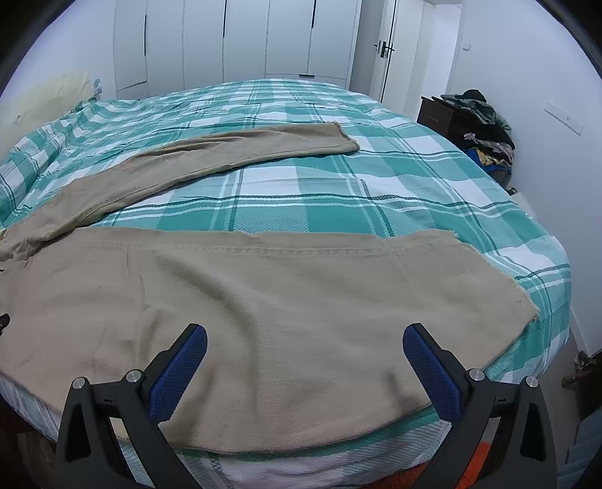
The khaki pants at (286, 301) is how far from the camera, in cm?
15.9 cm

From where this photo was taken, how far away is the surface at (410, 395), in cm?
10.1 cm

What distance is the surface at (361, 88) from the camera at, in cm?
179.8 cm

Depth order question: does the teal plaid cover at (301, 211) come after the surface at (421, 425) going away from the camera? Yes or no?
yes

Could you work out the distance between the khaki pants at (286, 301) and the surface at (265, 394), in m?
0.069 m

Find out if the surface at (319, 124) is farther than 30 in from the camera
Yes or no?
no

